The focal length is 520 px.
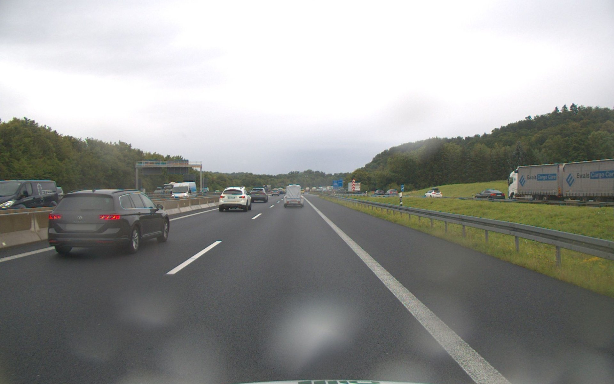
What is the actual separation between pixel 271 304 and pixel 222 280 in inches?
78.5

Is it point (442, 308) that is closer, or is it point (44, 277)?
point (442, 308)

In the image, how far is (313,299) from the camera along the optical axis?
23.8 ft

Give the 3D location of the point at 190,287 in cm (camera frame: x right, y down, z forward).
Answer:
(-187, 145, 798)

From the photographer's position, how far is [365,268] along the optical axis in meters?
10.1

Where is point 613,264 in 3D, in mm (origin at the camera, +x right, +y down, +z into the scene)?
(5415, 1294, 9278)

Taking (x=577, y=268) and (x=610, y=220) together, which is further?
(x=610, y=220)

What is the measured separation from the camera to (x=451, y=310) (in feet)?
21.8

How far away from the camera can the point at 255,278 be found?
29.4 ft

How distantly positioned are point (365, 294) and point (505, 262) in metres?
5.20

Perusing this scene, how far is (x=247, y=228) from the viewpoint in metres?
20.0

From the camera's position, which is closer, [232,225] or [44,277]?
[44,277]

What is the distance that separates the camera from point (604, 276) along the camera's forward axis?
28.8 feet

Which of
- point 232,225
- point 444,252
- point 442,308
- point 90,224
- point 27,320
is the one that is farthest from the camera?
point 232,225

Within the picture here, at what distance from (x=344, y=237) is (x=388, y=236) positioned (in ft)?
5.78

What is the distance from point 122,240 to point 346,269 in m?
4.88

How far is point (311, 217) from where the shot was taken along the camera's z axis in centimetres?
2912

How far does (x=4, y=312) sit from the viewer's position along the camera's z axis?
6.47 meters

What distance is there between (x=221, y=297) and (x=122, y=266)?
3.80 meters

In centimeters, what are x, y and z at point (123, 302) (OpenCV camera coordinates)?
(-256, 147, 700)

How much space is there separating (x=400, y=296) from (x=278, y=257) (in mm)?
4787

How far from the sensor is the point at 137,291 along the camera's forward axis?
775 centimetres

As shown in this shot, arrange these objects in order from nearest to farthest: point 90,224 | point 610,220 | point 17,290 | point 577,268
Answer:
point 17,290 < point 577,268 < point 90,224 < point 610,220
